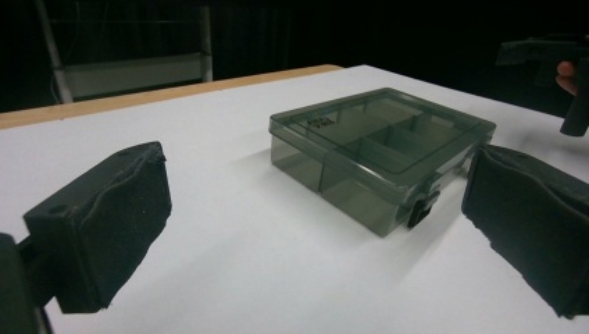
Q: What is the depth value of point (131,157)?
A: 75mm
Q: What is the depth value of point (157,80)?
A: 1712mm
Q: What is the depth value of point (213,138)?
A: 319mm
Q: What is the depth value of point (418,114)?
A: 332mm
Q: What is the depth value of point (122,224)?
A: 67mm
